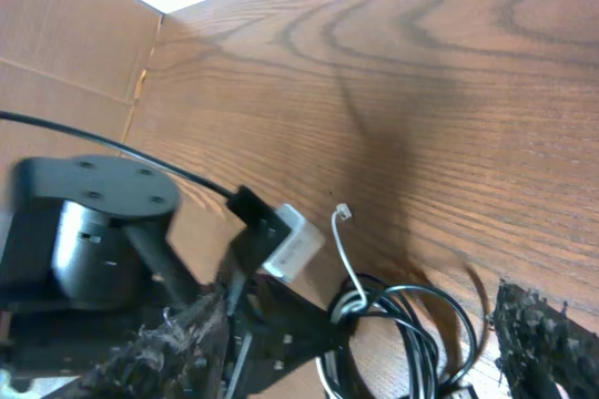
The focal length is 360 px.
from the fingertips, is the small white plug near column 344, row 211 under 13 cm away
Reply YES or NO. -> NO
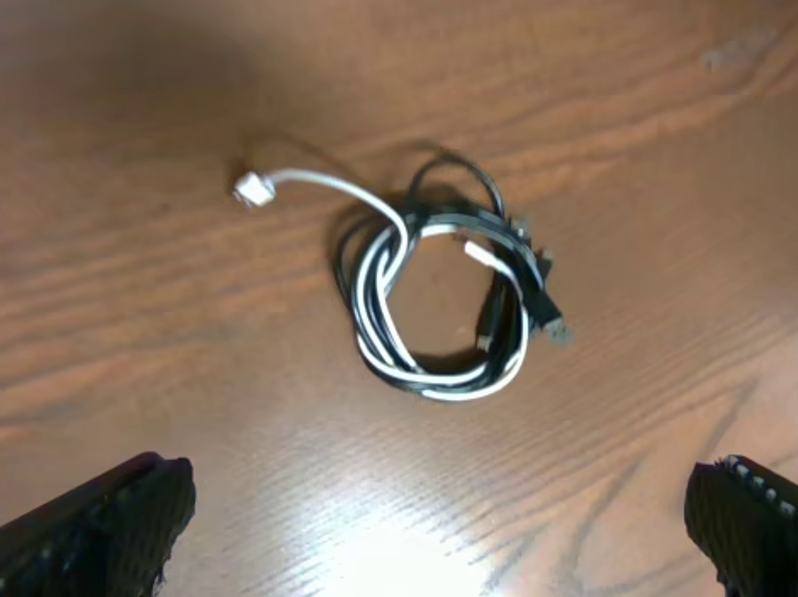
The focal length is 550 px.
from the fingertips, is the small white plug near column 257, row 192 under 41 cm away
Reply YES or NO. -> YES
